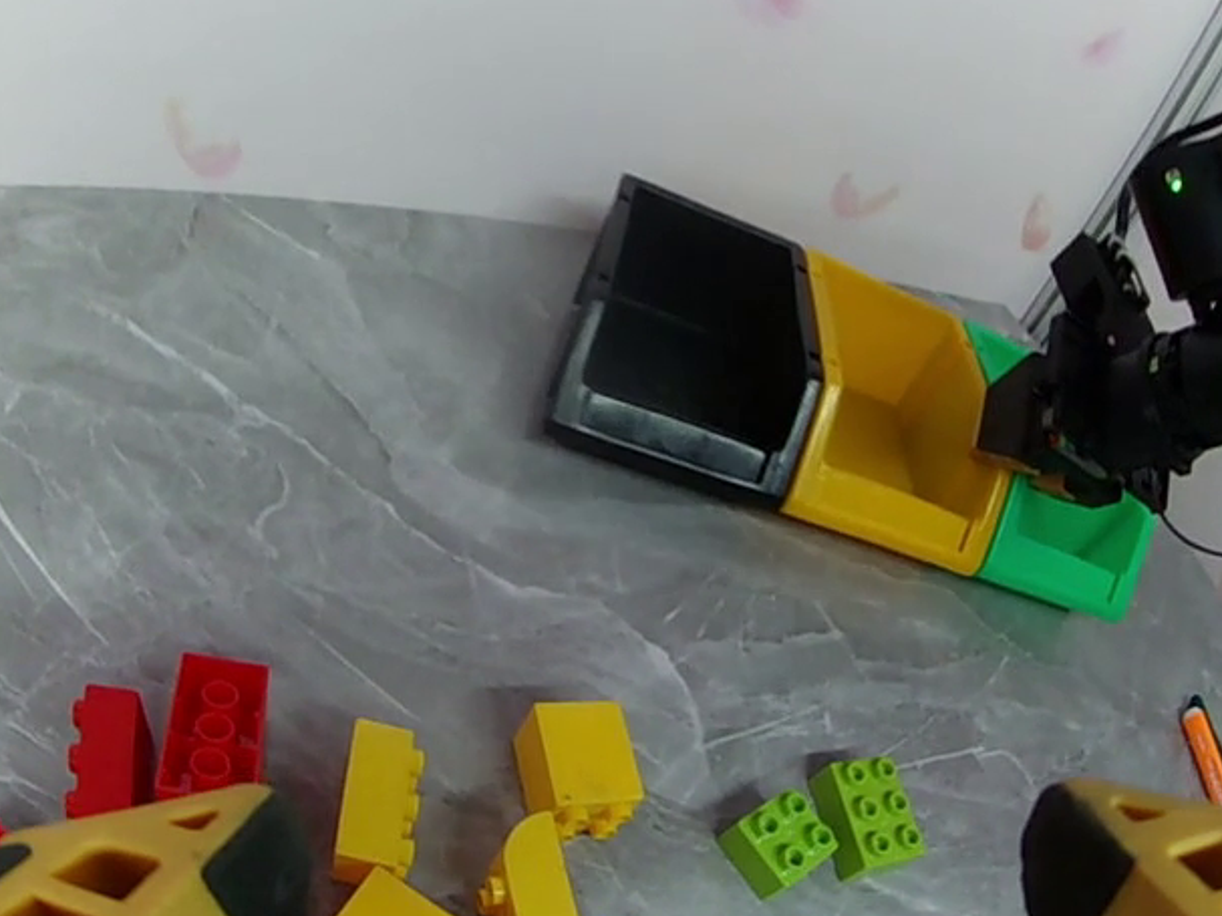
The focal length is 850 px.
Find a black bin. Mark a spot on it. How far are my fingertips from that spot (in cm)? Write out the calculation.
Where the fingertips would meet: pixel (689, 840), depth ~ 9.0 cm
Black bin: pixel (685, 379), depth ~ 48.1 cm
Ahead = object depth - fingertip depth = 48.1 - 9.0 = 39.1 cm
Right of the fingertips ~ 0.7 cm
Down from the fingertips ~ -7.5 cm
Distance = sqrt(ahead**2 + right**2 + down**2) = sqrt(39.1**2 + 0.7**2 + (-7.5)**2) = 39.8 cm
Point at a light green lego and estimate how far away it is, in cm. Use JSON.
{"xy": [858, 796], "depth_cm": 30.7}
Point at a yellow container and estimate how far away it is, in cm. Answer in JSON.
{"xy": [854, 490], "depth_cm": 41.3}
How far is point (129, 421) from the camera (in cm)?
31.7
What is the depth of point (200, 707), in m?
0.230
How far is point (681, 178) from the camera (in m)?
0.582
